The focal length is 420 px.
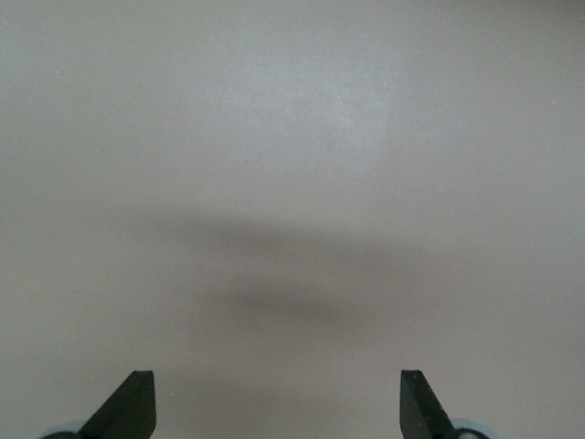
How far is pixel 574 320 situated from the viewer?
0.502m

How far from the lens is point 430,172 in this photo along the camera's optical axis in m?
0.480

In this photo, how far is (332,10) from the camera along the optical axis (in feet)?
1.496

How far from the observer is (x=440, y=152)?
0.476 meters

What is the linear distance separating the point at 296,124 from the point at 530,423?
1.580 ft

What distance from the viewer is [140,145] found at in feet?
1.599

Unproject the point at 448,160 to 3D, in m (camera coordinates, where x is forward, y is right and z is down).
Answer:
(0.477, 0.181, -0.069)

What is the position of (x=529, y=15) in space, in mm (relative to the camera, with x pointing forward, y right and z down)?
(449, 261, -225)

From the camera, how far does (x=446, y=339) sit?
51.1 centimetres

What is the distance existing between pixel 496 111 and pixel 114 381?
568 millimetres

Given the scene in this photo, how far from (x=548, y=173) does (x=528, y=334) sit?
0.657 feet

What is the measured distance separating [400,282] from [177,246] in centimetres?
27.2

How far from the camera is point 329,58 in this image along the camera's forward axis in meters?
0.464

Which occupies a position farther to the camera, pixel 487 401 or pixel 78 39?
pixel 487 401

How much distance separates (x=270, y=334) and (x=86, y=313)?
23.0cm

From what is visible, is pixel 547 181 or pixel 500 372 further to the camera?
pixel 500 372

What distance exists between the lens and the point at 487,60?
458 mm

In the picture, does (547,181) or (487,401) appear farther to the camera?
(487,401)

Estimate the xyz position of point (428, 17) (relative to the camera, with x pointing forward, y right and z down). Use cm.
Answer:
(45.4, 15.0, -22.2)

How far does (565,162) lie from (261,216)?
360mm

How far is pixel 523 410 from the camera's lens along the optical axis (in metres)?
0.523
